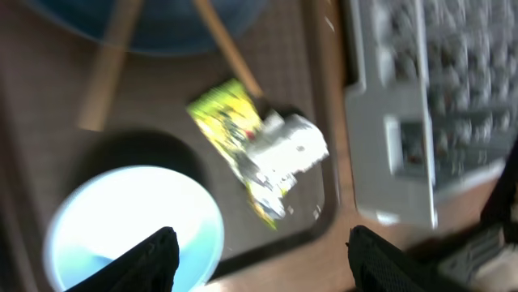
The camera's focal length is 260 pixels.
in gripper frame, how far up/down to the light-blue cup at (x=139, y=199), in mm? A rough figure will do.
down 71 millimetres
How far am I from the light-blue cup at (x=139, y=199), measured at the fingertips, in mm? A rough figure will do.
173 millimetres
